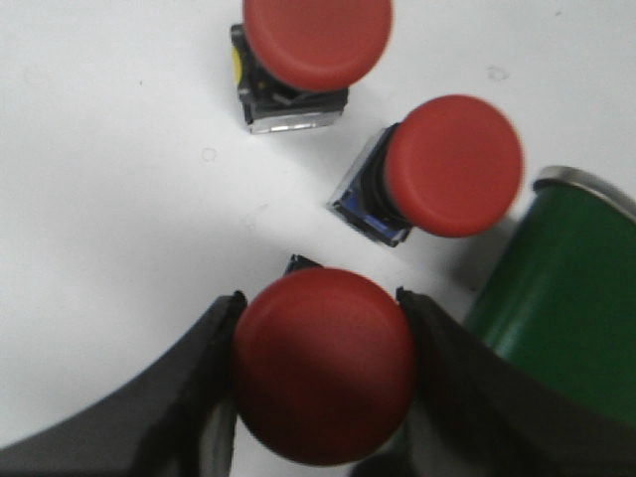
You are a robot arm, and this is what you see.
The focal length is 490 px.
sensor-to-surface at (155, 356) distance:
18.6 cm
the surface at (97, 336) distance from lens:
18.2 cm
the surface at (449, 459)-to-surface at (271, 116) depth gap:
8.4 cm
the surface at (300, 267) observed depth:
18.2 cm
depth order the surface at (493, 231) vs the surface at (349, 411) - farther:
the surface at (493, 231)
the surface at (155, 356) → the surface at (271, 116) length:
10.0 cm
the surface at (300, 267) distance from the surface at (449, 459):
10.2 cm
